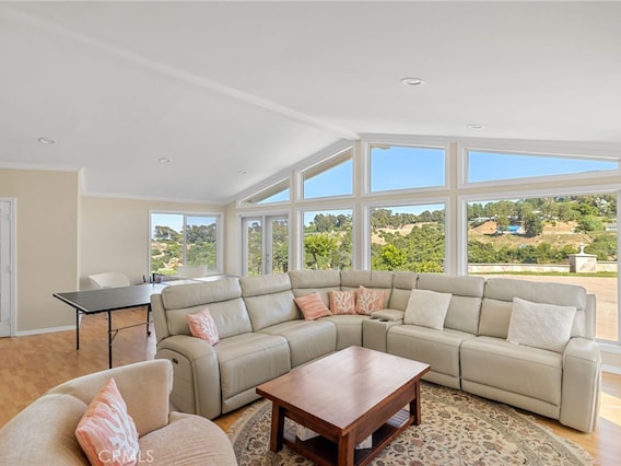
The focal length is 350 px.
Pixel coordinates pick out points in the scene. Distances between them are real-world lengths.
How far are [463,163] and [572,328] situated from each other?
2407 millimetres

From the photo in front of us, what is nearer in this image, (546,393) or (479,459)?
(479,459)

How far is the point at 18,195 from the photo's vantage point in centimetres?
474

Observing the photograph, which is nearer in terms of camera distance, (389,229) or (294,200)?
(389,229)

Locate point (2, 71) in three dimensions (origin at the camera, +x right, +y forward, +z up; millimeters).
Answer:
(-2512, 2802, 1316)

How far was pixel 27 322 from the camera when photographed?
15.9 feet

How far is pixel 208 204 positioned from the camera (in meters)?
7.98

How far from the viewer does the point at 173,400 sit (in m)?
2.89

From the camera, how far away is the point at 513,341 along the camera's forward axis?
10.5 ft

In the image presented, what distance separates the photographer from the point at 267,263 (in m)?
7.41

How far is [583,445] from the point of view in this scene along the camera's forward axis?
2448 mm

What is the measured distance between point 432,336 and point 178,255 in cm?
588

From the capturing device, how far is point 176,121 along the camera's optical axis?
4145mm

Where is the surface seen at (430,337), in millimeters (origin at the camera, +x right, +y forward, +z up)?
(1181, 3431, -1031)

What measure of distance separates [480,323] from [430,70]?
2.57m

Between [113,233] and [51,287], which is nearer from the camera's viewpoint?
[51,287]

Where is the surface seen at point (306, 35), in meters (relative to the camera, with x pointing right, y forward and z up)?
(-0.02, 2.14, 1.22)

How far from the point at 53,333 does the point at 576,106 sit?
6625 mm

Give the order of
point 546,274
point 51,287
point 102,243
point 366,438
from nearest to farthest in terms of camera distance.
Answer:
point 366,438
point 546,274
point 51,287
point 102,243

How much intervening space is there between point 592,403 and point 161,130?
4989 mm

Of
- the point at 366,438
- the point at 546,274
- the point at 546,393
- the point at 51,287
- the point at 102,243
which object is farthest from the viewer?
the point at 102,243

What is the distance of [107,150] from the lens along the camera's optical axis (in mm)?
4630

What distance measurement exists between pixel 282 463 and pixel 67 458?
145 centimetres
